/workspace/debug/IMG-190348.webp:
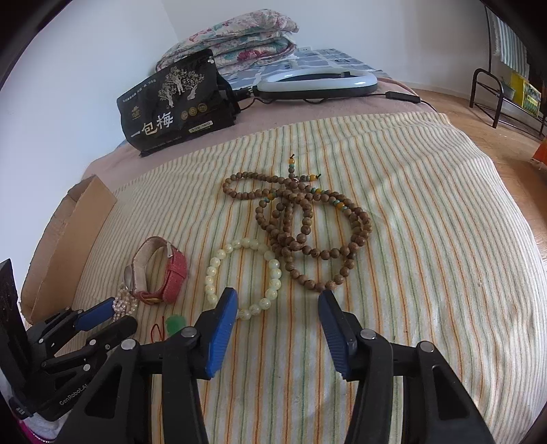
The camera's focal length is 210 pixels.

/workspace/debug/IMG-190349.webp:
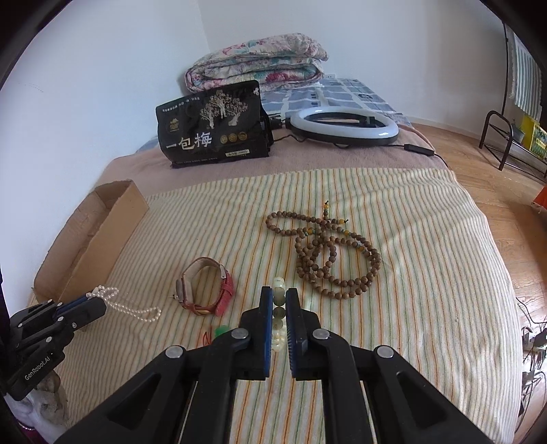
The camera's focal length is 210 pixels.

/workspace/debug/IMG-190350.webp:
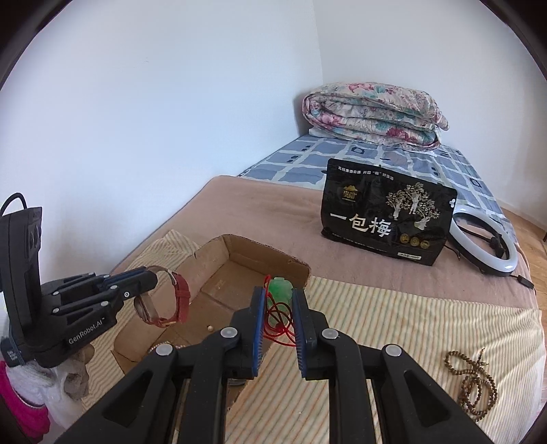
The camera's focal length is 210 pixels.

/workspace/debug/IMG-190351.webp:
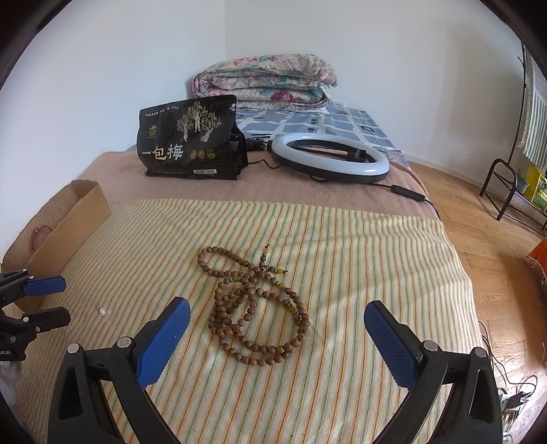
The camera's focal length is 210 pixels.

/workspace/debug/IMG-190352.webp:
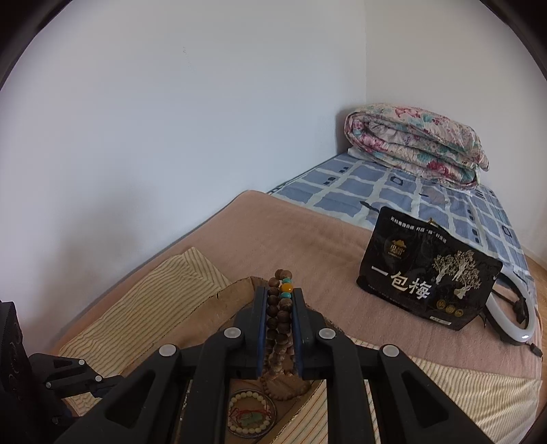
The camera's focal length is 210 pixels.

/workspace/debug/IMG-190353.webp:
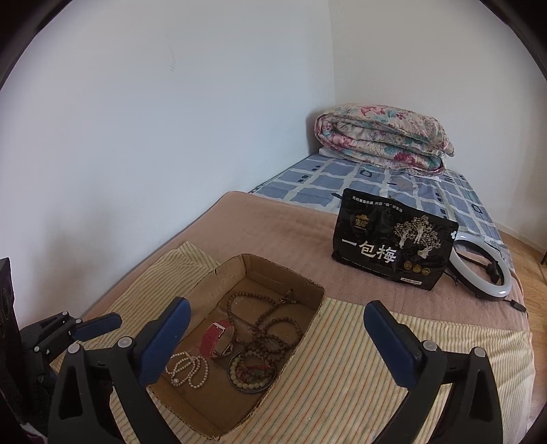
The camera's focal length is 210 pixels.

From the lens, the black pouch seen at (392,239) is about 0.344 metres away.
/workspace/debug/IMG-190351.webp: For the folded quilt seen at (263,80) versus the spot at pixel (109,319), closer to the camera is the spot at pixel (109,319).
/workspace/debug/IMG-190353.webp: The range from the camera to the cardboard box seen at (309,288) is 0.310 metres.
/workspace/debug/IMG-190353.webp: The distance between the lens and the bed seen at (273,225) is 0.539 metres.
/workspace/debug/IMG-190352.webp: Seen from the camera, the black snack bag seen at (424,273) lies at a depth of 0.261 metres.
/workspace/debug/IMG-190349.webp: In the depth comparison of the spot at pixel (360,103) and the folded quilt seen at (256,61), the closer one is the spot at pixel (360,103).
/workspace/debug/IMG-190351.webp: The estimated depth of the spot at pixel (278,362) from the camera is 0.141 metres.
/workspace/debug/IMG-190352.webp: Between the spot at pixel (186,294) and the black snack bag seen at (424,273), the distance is 0.397 metres.
